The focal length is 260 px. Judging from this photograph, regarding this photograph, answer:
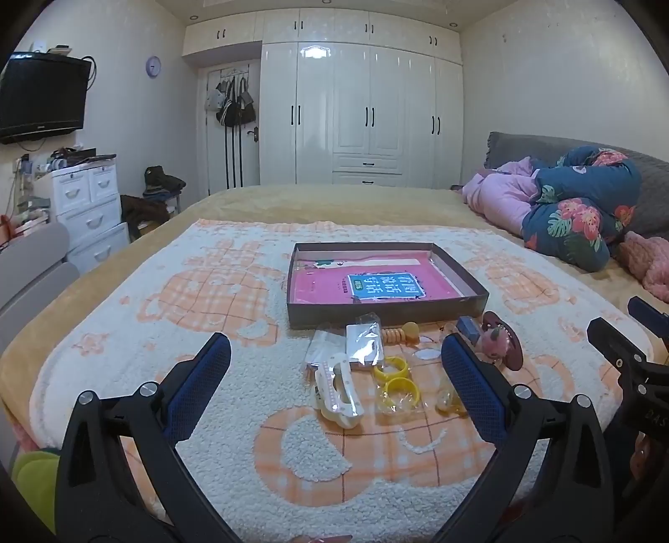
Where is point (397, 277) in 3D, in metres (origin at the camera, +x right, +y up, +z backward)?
(0.114, -0.020, -0.462)

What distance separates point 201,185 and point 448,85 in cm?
342.3

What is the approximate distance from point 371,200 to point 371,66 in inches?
83.61

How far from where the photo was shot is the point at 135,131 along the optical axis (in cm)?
151.0

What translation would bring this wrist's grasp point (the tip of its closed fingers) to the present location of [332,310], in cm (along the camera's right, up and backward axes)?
(-0.2, -2.1, -18.9)

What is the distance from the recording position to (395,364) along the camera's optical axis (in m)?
0.263

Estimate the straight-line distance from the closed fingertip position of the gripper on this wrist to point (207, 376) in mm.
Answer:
68

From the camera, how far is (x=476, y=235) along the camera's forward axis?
0.745 m

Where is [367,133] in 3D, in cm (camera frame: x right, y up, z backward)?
(35.8, 144.4, -251.9)

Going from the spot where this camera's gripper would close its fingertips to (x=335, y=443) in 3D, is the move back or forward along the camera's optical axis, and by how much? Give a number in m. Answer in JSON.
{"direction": "forward", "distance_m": 0.047}

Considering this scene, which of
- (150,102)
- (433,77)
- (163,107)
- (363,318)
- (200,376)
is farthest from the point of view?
(433,77)

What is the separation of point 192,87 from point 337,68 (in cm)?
185.5

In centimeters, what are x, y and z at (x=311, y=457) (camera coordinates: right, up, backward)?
(-1.9, -15.5, -16.5)

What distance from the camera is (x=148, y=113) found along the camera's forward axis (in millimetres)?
1622

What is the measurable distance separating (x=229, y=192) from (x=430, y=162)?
7.464 ft

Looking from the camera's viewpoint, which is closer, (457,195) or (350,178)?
(457,195)

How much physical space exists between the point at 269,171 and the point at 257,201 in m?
1.648

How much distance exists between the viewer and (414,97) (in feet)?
7.731

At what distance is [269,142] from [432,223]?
2.246m

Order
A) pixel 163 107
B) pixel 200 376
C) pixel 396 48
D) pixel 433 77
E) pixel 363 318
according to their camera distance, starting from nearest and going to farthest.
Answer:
1. pixel 200 376
2. pixel 363 318
3. pixel 163 107
4. pixel 396 48
5. pixel 433 77

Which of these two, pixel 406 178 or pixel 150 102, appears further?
pixel 406 178

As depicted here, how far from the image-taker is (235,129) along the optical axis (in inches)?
110.25

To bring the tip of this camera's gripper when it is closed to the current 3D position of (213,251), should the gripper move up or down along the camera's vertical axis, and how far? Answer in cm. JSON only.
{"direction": "up", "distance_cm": 6.8}

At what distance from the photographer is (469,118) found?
235.9 centimetres

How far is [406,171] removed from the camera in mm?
2716

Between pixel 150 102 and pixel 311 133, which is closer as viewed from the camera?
pixel 150 102

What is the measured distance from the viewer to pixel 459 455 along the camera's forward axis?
154mm
